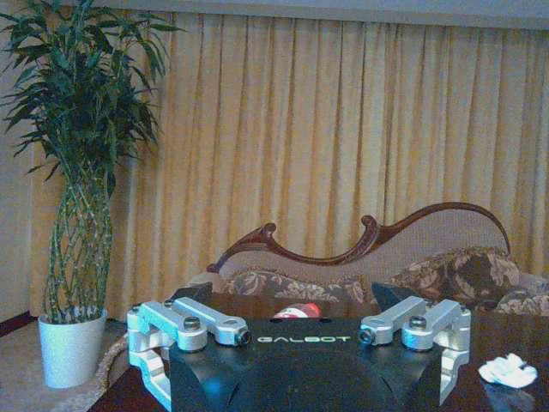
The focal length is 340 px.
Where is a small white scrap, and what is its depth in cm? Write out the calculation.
Pixel: (509, 371)
Edge pixels: (505, 385), (512, 354)
Apparent size = sqrt((512 - 505)^2 + (385 - 354)^2) = 32 px
True size ≈ 4.1 cm
Distance from the camera = focal length * true size / apparent size = 340 * 4.1 / 32 = 43.6 cm
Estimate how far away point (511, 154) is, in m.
2.425
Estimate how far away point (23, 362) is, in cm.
196.1
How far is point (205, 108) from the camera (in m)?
2.470
